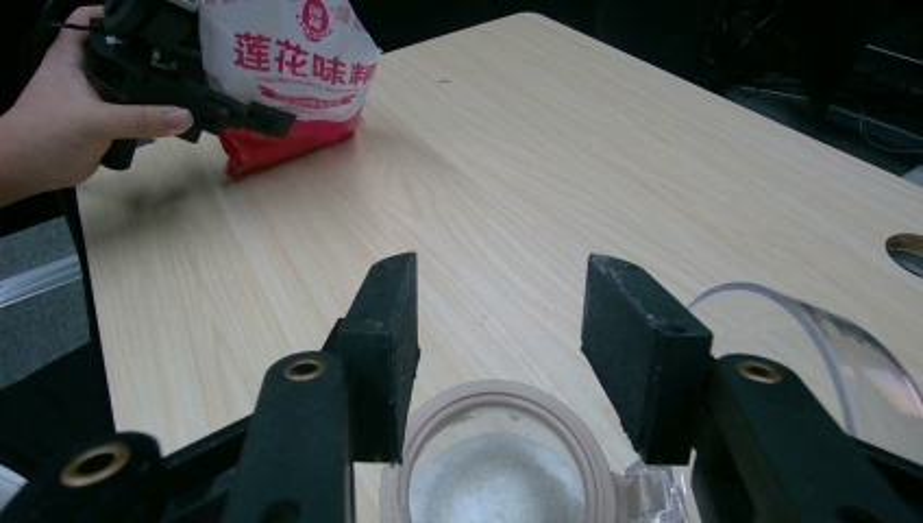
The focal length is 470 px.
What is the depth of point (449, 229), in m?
0.375
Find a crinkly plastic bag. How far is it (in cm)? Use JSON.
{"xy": [290, 49], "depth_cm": 35.1}
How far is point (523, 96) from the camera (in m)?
0.513
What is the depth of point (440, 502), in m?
0.186
